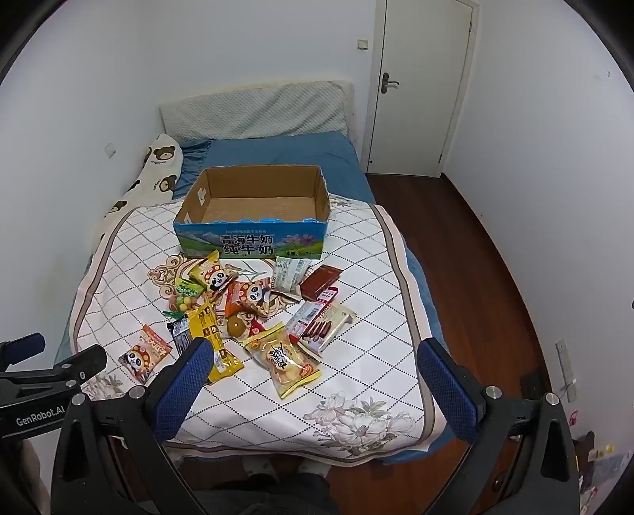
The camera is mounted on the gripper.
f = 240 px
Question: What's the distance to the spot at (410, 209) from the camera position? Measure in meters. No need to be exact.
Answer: It's roughly 1.85 meters from the lens.

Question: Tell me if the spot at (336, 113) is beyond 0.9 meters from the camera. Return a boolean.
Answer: True

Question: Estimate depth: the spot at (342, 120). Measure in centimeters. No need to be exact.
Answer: The camera is 165 centimeters from the spot at (342, 120).

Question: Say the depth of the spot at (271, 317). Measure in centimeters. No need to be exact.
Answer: I'd say 48 centimeters.

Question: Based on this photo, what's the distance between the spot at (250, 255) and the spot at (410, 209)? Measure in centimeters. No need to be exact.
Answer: My estimate is 166 centimeters.

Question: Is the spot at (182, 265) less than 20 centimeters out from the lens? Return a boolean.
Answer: False

